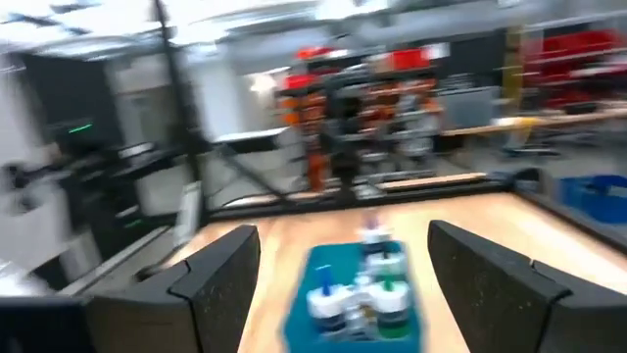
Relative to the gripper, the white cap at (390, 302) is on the right.
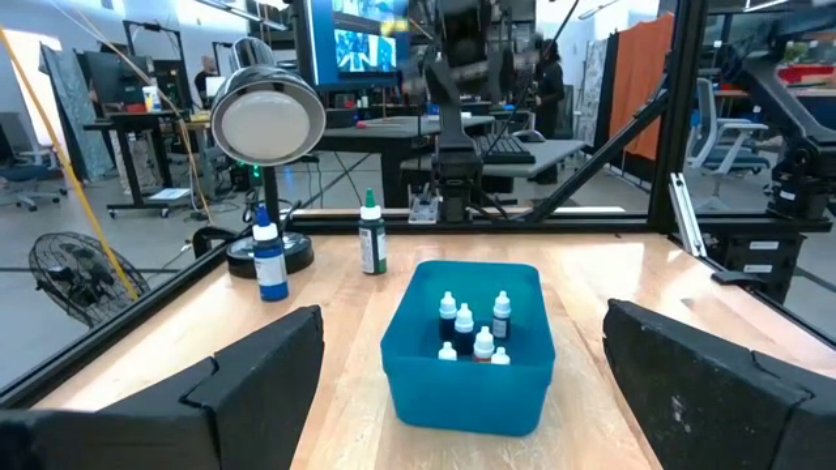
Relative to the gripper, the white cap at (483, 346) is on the right.
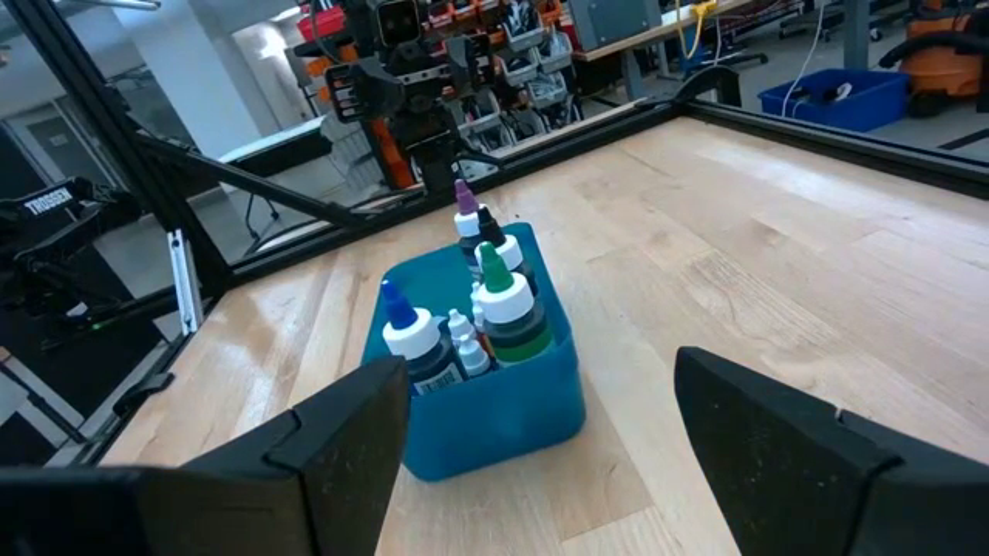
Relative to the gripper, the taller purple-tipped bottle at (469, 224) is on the left.
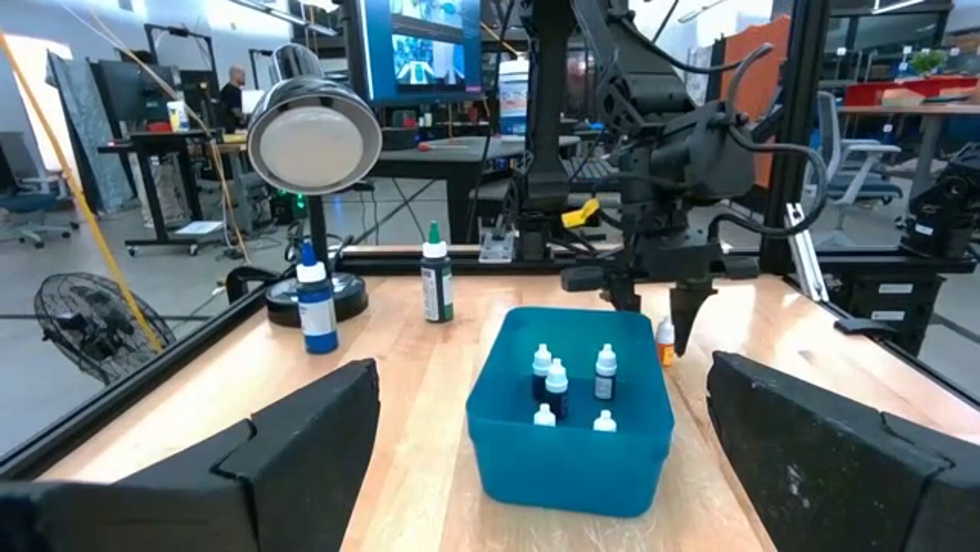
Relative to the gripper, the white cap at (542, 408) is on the right.
